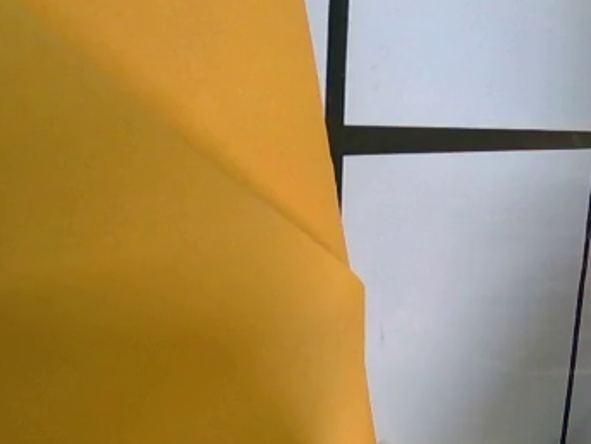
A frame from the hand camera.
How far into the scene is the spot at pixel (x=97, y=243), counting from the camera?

around 66mm

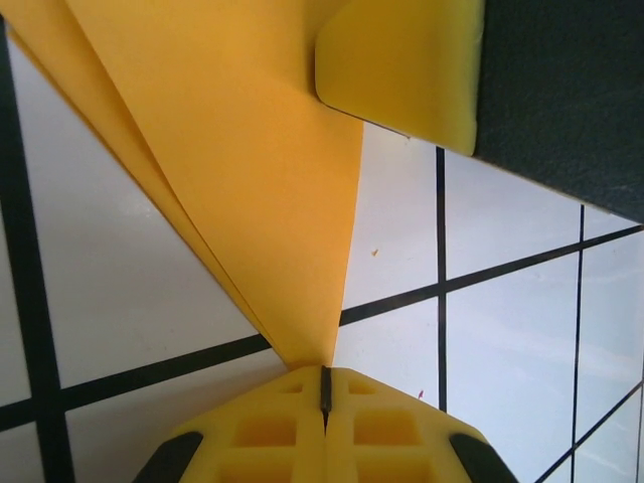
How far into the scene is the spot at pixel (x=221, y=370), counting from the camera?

around 81mm

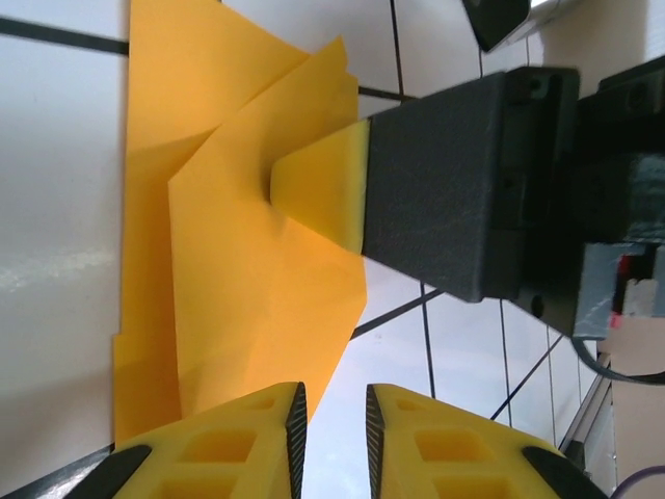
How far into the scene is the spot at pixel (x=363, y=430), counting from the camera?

around 173mm

